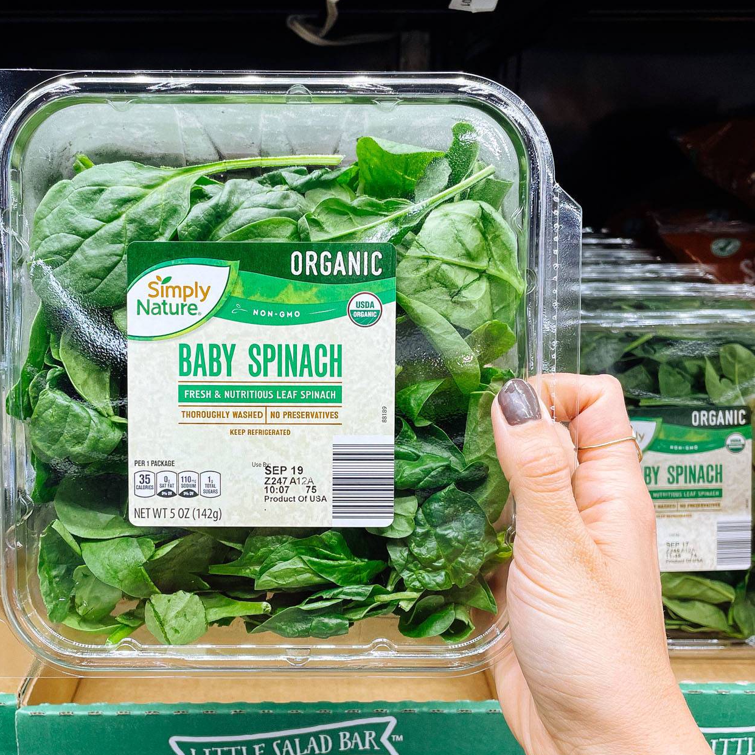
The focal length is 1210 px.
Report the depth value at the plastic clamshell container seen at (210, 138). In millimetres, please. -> 408 millimeters, roughly.
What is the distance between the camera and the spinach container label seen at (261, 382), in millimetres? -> Its depth is about 385 millimeters.
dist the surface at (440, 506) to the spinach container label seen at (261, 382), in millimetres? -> ~70 millimeters
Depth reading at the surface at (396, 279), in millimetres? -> 385 millimeters, roughly.
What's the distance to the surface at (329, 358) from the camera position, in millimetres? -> Somewhere near 384 millimeters.
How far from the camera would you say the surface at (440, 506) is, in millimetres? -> The surface at (440, 506) sits about 392 millimeters away.
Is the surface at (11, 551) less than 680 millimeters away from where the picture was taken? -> Yes.
